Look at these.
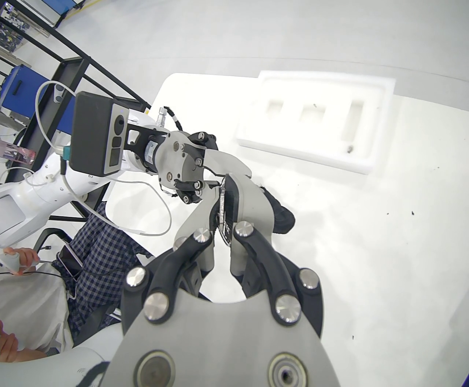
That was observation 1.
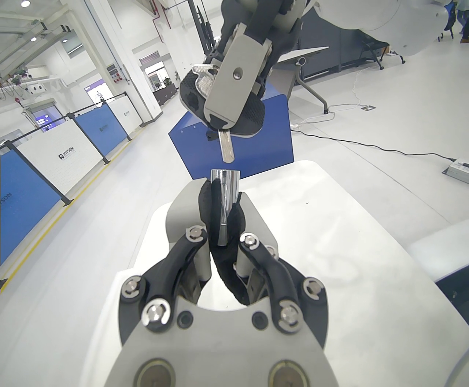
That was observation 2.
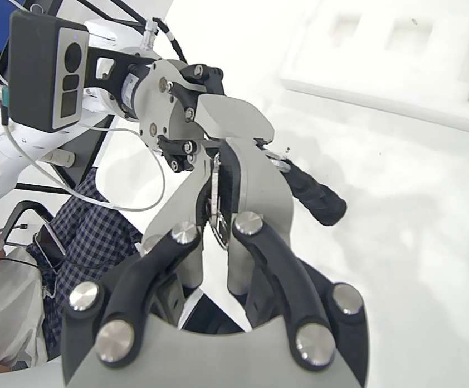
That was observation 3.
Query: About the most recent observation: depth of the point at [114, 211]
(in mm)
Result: Estimated at 695 mm.
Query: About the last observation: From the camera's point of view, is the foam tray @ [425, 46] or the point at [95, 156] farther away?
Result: The point at [95, 156].
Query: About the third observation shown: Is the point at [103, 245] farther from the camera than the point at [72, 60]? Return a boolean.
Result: True
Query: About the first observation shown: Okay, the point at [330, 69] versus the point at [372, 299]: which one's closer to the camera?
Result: The point at [372, 299] is in front.
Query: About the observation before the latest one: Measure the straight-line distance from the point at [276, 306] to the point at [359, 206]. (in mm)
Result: Roughly 435 mm.
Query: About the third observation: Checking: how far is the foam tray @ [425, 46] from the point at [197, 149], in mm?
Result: It comes to 353 mm.
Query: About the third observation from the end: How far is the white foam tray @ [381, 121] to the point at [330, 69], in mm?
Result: The distance is about 990 mm.
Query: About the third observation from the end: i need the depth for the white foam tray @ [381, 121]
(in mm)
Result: About 331 mm.
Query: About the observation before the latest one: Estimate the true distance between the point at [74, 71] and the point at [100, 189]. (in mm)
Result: Roughly 4413 mm in a straight line.
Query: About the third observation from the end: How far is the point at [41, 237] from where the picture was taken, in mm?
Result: Looks like 722 mm.
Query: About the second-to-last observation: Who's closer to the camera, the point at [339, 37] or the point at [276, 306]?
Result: The point at [276, 306] is nearer the lens.
